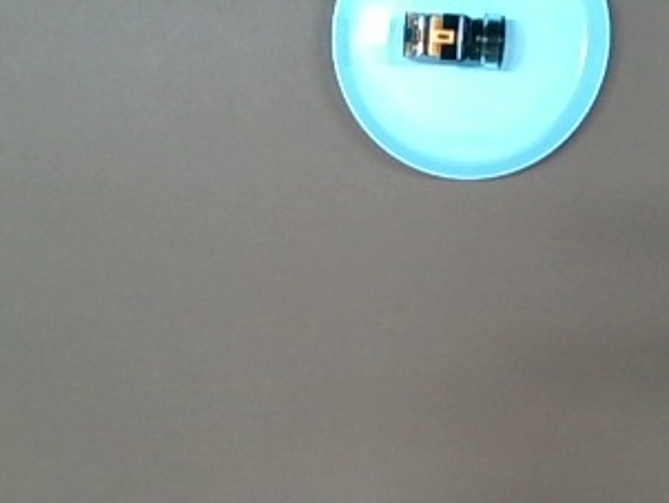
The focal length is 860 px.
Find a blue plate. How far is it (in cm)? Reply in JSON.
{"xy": [472, 122], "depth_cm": 59.7}
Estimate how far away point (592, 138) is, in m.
0.602
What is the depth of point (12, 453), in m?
0.672
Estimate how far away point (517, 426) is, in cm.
64.9
